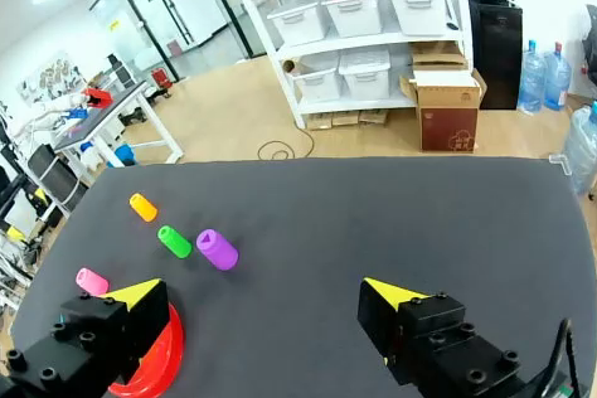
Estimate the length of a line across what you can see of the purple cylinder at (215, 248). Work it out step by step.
Physical size ≈ 6.3 cm
Opposite edges: (200, 233), (233, 266)
Size in the image = √((233 − 200)² + (266 − 233)²) = 47 px
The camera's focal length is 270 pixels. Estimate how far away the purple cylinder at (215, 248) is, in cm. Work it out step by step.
Depth = focal length × physical size ÷ size in the image = 270 × 6.3 ÷ 47 = 36.2 cm
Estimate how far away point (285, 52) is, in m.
1.420
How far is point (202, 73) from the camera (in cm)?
396.8
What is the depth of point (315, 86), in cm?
160.3
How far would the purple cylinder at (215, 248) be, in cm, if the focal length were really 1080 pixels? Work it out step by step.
Depth = focal length × physical size ÷ size in the image = 1080 × 6.3 ÷ 47 = 144.8 cm
